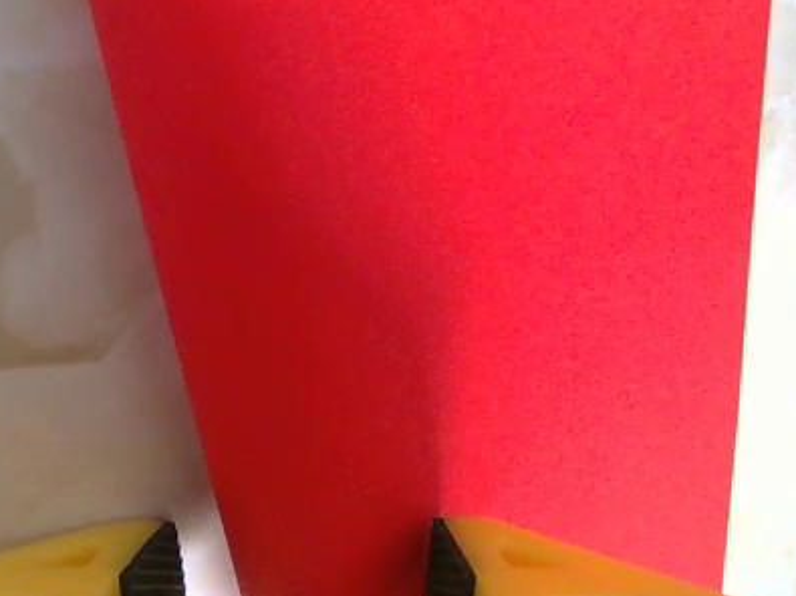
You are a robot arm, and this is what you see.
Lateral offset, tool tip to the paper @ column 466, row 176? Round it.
0.02 metres right, more or less.

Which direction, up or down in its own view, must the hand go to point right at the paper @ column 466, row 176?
I'd say up.

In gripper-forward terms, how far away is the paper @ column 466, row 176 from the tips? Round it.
0.02 metres.

